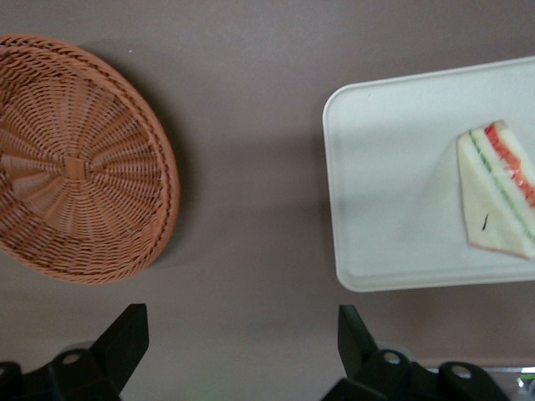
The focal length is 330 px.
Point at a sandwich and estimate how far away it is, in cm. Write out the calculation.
Pixel: (498, 190)
Opposite edges: (493, 122), (502, 252)
Span in the image = √((502 - 493)² + (252 - 122)²) = 130 px
True span ≈ 13.9 cm
Depth = focal length · true span / span in the image = 330 · 13.9 / 130 = 35.3 cm
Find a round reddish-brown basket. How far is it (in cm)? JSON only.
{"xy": [74, 159], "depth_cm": 40.4}
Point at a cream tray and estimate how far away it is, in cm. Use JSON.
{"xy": [384, 200], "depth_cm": 39.7}
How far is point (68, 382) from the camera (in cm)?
9.2
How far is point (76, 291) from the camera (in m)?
0.499
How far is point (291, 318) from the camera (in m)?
0.477
